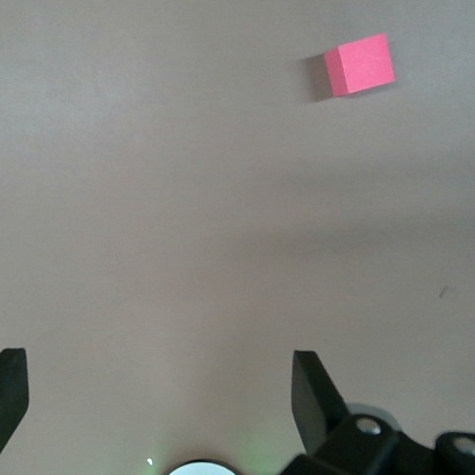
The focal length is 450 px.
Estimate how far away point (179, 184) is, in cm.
63.2
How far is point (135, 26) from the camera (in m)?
0.595
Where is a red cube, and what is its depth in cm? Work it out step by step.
Location: (359, 65)
Edges: (354, 41), (366, 89)
Size in the image = √((366 − 354)² + (89 − 41)²) = 49 px
True size ≈ 5.9 cm
Distance from the camera = focal length × true size ÷ size in the image = 450 × 5.9 ÷ 49 = 54.2 cm
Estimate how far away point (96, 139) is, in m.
0.622
